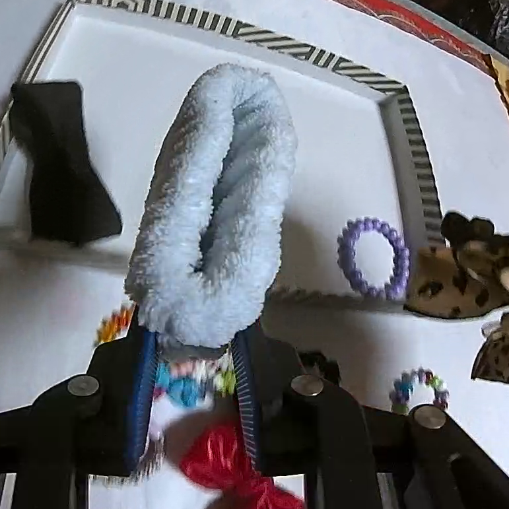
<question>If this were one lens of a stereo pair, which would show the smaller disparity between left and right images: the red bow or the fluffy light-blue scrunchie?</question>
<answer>the red bow</answer>
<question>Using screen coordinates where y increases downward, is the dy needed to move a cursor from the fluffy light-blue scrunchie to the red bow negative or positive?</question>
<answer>positive</answer>
